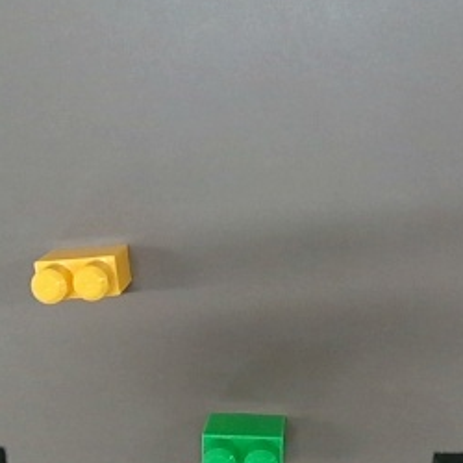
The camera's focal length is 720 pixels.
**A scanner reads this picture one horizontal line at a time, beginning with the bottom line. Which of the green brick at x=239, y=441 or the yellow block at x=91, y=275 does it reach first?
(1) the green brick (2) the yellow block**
1

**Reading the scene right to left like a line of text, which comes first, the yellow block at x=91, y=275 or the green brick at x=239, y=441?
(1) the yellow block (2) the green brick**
2

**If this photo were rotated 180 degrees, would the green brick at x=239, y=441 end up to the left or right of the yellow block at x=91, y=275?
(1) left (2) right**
1

